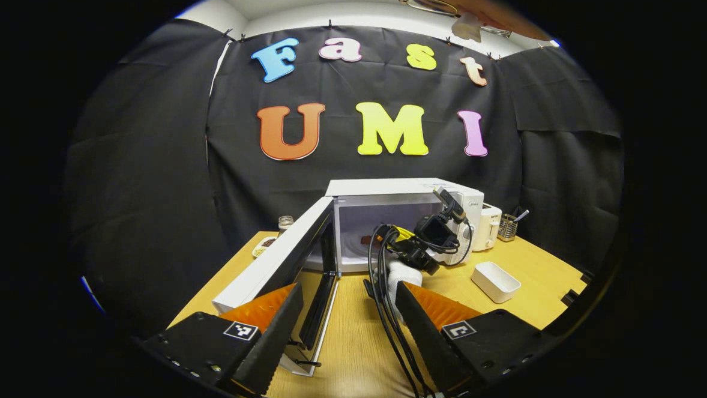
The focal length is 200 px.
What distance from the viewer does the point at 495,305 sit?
0.907ft

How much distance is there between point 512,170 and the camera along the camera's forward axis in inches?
34.48

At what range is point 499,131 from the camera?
842mm

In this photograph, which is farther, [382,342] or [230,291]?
[382,342]

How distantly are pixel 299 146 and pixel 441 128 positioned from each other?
0.711 meters

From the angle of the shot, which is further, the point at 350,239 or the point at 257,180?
the point at 257,180

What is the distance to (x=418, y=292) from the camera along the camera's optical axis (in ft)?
0.396

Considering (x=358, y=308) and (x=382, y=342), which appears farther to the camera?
(x=358, y=308)

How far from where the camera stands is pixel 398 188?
1.526 ft

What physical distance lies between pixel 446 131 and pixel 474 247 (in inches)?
26.75

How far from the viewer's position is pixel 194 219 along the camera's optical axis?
0.614m

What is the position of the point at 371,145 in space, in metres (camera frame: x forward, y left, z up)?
(0.840, -0.081, 0.277)

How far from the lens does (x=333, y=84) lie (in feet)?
2.513

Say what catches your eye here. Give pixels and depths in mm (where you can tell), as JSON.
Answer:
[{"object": "utensil holder", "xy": [507, 227], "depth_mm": 549}, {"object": "white rectangular box", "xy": [494, 280]}, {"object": "wooden table", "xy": [356, 349]}, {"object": "white microwave", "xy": [403, 189], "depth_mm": 443}, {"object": "jar", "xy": [285, 224]}, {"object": "small plate", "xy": [263, 245]}]

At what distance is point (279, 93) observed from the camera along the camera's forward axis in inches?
28.73

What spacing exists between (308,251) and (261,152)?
70.0 cm

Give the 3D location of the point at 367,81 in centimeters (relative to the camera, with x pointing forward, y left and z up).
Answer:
(78.5, -6.8, 66.0)

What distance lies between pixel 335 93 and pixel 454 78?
711 millimetres
